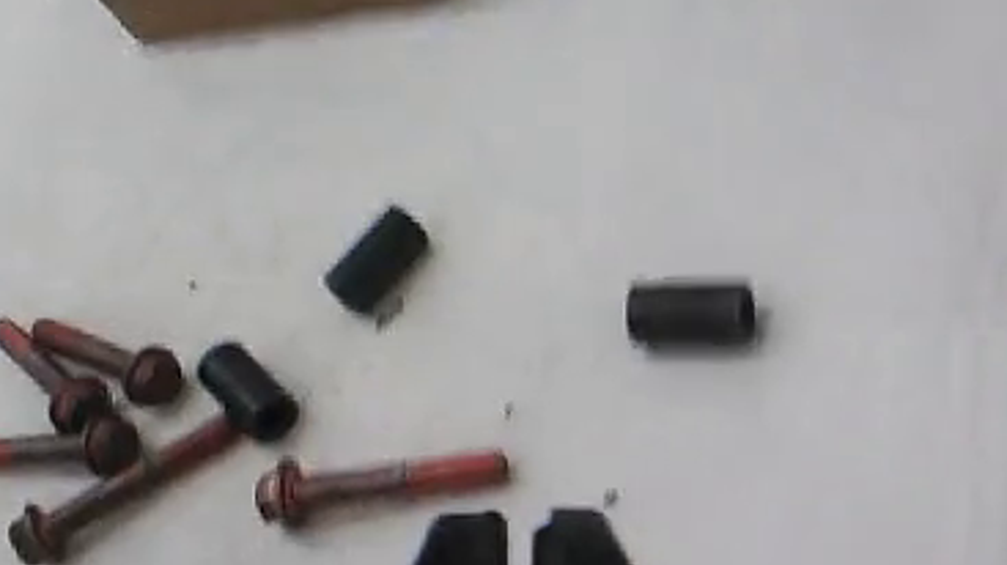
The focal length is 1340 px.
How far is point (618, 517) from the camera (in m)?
0.367
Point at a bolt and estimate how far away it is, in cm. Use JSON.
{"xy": [385, 475], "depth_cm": 39.5}
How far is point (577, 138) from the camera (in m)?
0.455
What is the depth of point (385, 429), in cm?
41.3
